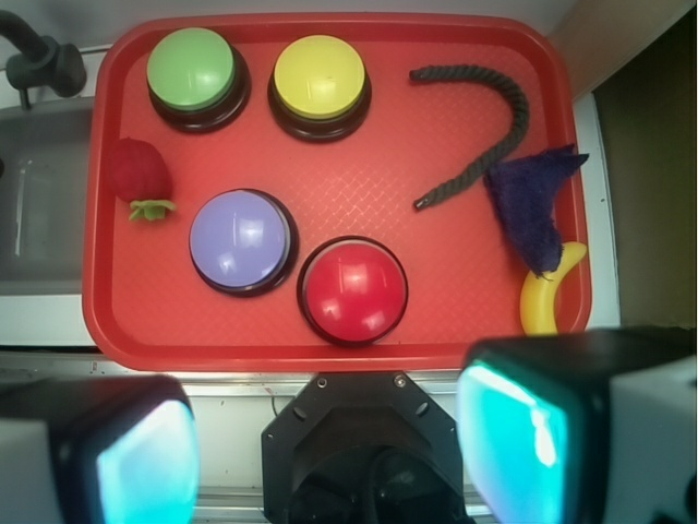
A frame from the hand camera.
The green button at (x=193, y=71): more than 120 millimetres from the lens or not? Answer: Yes
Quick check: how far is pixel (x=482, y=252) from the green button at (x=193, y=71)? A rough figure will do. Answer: 27 centimetres
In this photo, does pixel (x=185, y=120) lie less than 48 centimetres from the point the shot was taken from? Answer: Yes
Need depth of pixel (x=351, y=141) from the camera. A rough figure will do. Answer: 30 centimetres
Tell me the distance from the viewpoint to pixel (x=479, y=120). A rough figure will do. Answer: 31 centimetres
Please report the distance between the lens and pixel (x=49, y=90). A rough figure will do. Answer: 31 centimetres
